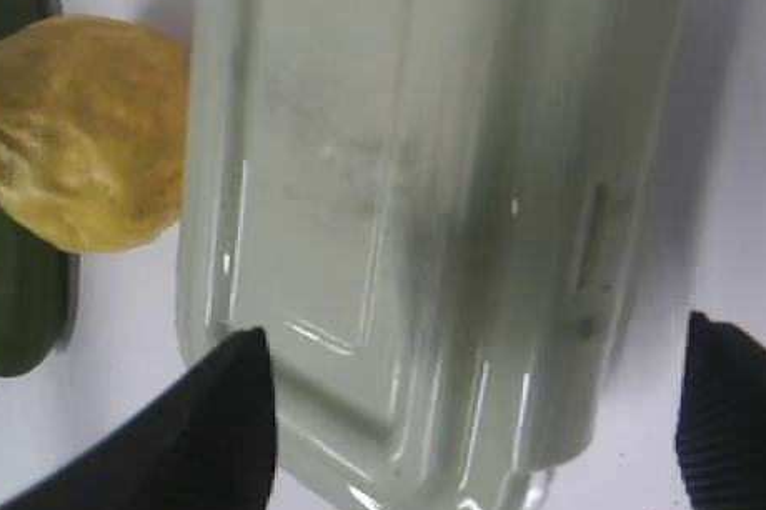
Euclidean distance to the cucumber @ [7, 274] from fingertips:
0.27 m.
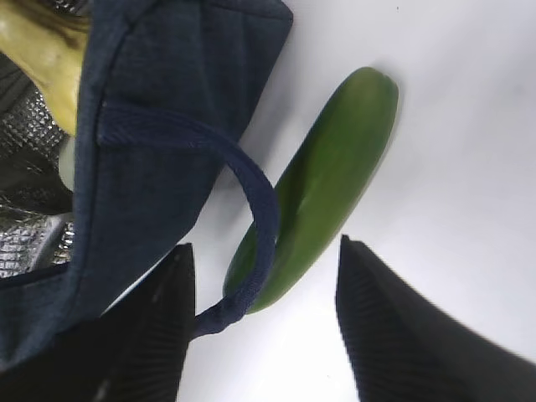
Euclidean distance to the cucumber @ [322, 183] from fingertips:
0.12 m.
